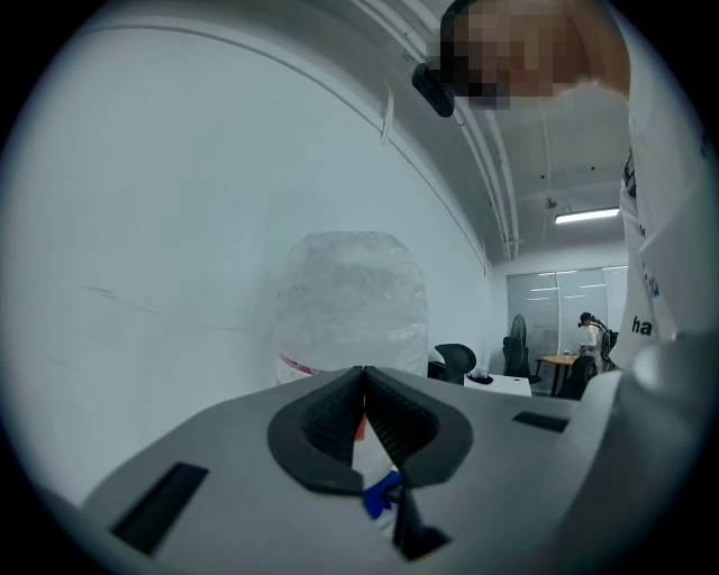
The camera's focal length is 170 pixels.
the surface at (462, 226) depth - 141.3 cm
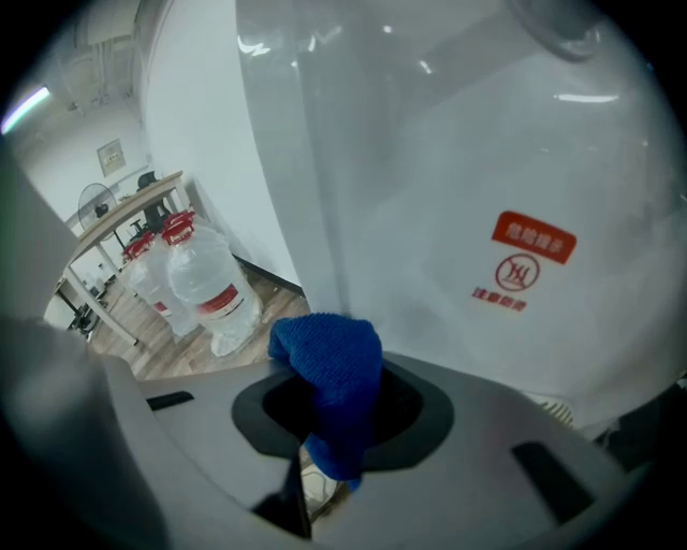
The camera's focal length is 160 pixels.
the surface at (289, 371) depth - 7.1 cm
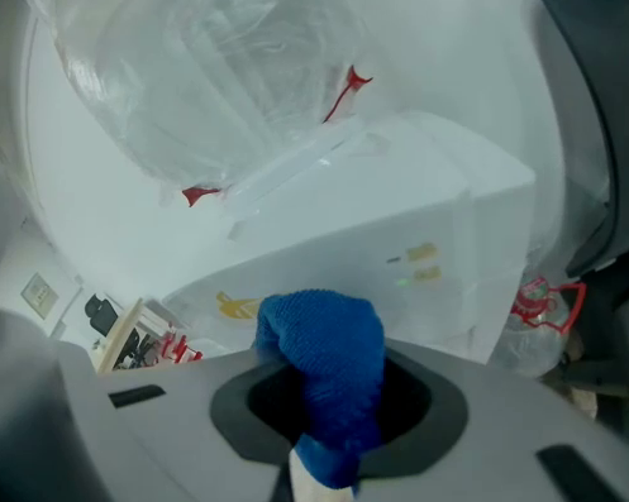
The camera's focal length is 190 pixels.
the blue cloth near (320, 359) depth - 7.0 cm
